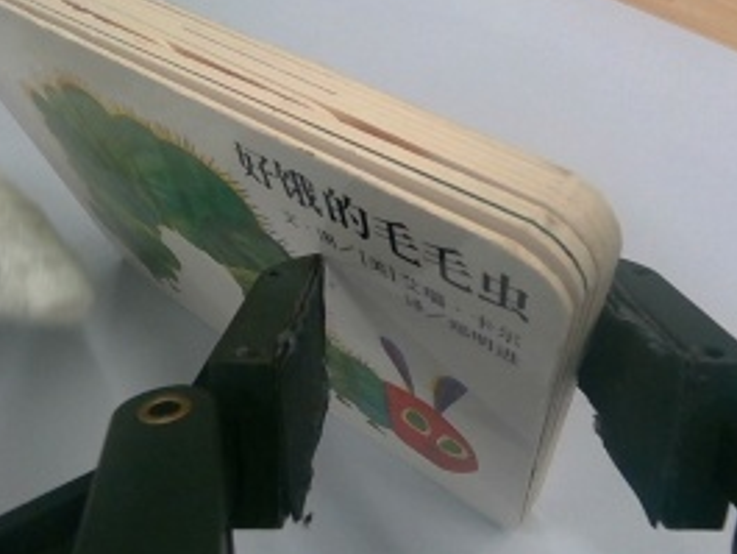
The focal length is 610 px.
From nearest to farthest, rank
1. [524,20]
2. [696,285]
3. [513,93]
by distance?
[696,285] → [513,93] → [524,20]

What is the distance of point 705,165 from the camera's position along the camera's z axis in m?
0.24

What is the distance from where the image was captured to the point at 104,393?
0.688 feet

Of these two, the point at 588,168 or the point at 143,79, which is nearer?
the point at 143,79

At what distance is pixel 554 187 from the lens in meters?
0.07

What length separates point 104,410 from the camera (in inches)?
8.10

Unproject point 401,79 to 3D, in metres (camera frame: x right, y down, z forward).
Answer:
(0.017, -0.099, 0.302)

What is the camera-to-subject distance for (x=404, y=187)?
73mm

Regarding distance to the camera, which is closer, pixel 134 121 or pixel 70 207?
pixel 134 121

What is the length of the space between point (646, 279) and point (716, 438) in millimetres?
25

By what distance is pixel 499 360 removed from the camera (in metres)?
0.09

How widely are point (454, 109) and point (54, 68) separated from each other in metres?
0.19

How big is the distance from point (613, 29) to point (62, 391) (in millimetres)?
306

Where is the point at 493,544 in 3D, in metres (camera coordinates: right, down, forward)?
(0.035, 0.073, 0.166)

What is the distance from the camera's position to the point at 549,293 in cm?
6.8

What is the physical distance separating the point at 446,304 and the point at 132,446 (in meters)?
0.04

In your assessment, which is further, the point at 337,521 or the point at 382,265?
the point at 337,521

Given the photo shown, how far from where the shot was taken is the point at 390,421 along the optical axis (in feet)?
0.54

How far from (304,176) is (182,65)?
0.03 metres

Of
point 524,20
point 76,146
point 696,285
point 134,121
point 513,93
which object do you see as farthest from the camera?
point 524,20

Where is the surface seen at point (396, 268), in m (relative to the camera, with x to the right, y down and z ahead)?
(0.004, -0.001, 0.085)

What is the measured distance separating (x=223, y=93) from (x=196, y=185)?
0.04 meters

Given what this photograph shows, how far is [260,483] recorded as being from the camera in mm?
74
